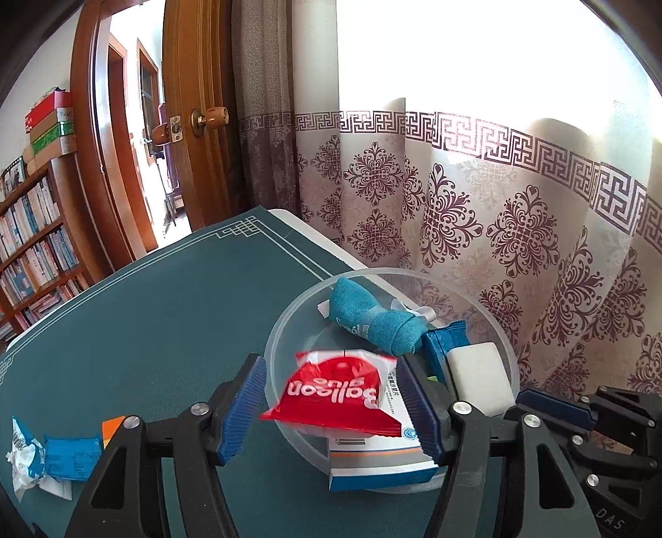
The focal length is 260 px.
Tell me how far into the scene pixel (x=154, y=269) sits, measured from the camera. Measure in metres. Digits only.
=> 0.352
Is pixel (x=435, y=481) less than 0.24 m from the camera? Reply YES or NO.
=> YES
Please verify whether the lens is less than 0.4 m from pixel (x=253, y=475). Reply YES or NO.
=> YES
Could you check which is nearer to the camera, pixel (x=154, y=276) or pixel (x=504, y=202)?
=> pixel (x=504, y=202)
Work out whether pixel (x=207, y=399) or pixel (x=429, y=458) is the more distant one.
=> pixel (x=207, y=399)
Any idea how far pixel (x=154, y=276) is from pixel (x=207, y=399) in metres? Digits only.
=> 0.251
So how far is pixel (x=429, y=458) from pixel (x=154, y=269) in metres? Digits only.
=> 0.447
